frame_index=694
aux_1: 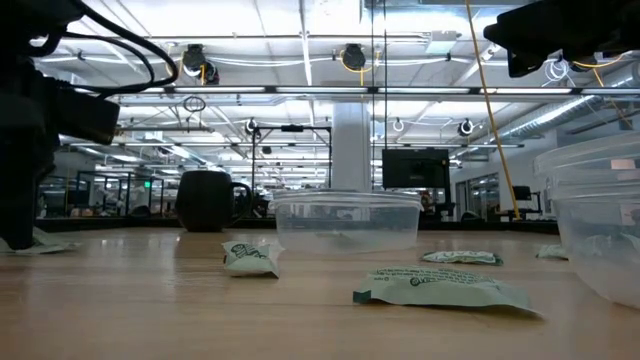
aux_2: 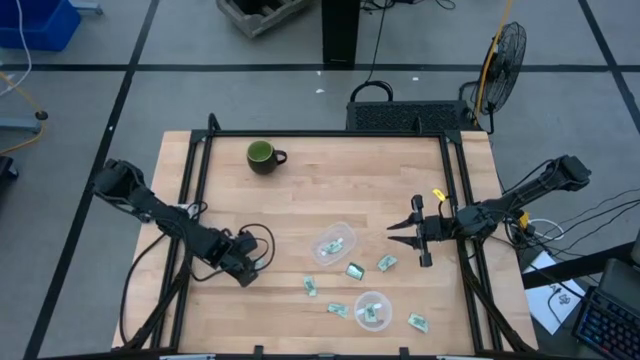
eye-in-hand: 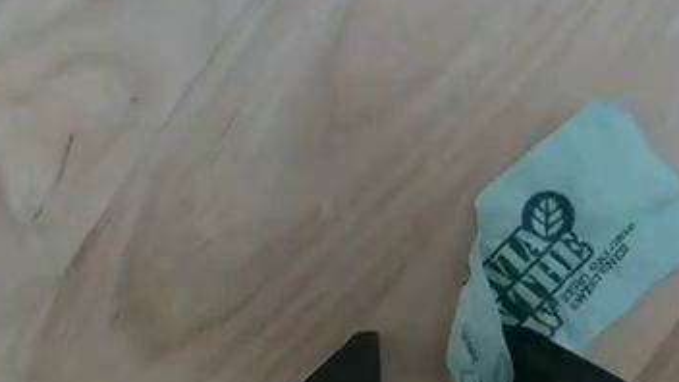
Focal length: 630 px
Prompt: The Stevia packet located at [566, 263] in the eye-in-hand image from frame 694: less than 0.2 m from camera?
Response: Yes.

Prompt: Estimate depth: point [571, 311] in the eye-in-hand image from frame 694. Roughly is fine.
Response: Around 0.10 m.

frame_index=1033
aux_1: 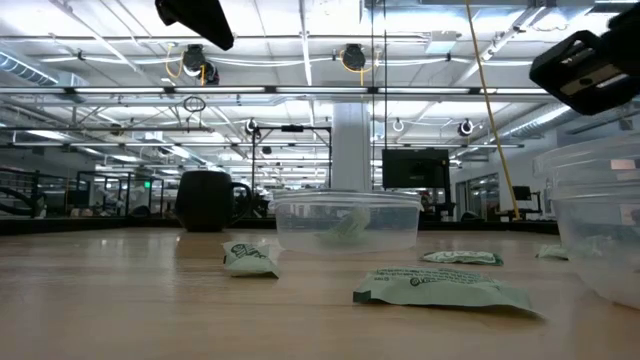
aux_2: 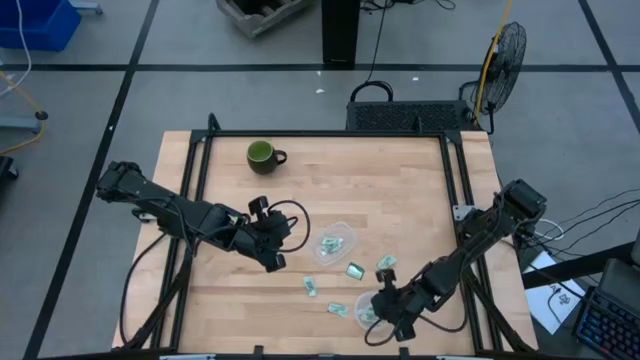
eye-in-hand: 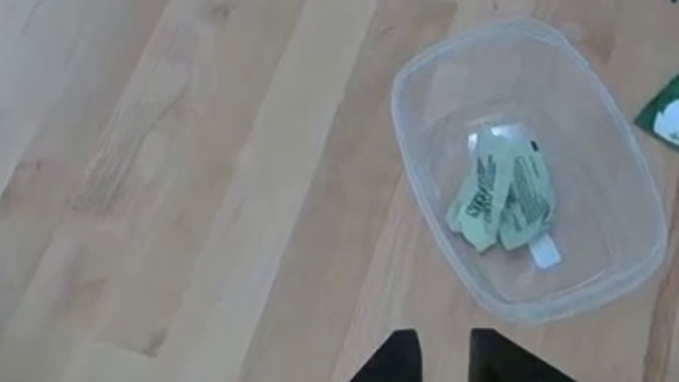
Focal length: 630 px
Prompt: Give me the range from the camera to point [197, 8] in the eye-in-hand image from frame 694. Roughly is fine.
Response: I'd say 0.10 m.

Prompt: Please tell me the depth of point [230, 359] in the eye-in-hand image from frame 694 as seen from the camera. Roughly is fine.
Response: Depth: 0.11 m.

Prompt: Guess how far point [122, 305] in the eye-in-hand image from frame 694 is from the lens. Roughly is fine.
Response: 0.11 m or so.

